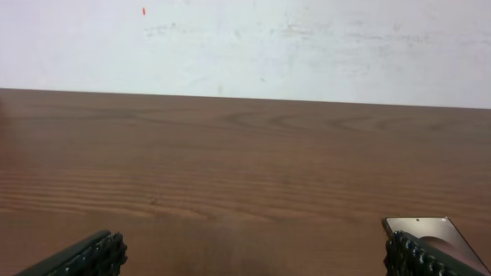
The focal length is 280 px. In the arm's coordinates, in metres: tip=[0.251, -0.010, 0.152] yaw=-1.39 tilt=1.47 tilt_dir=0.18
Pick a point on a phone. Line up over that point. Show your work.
Phone: at (432, 229)
Going straight down, the gripper lands: below the picture
Offset right in the picture: about 0.207 m
Offset up in the picture: about 0.156 m
Picture right, in the arm's axes = (cos(yaw), sin(yaw)) = (cos(-1.39), sin(-1.39)) = (0.180, -0.984)
Picture up, in the arm's axes = (-sin(yaw), cos(yaw)) = (0.984, 0.180)
Move = offset right * picture right + offset up * picture up = 0.207 * (0.180, -0.984) + 0.156 * (0.984, 0.180) = (0.191, -0.176) m
New position = tip + move = (0.251, -0.010) + (0.191, -0.176) = (0.442, -0.186) m
Distance to move = sqrt(0.191^2 + (-0.176)^2) = 0.260 m
Lined up before the move (within 0.02 m)? 0.260 >= 0.02, so no
